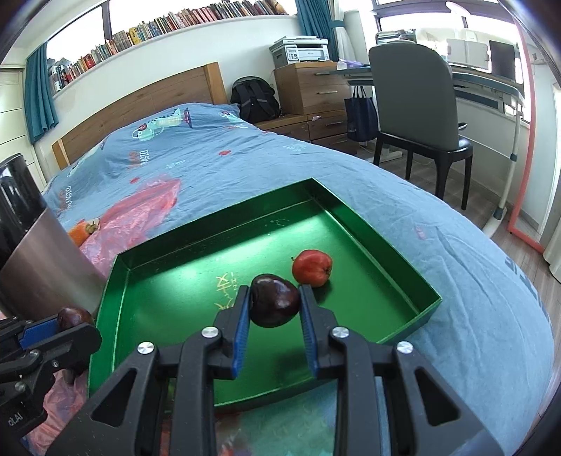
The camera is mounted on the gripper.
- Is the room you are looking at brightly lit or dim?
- It is brightly lit, with daylight coming through the windows.
- Say whether the tray at x=354, y=218 sits closer to the lens than the small red apple at x=312, y=267 does. Format: JSON
- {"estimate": false}
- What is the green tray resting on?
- The green tray is resting on a bed with a light blue patterned cover.
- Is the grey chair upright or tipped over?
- Upright
- Estimate the distance from the camera to the chair at x=417, y=88. In millimeters, please. No need to be exact. Format: JSON
- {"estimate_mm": 547}
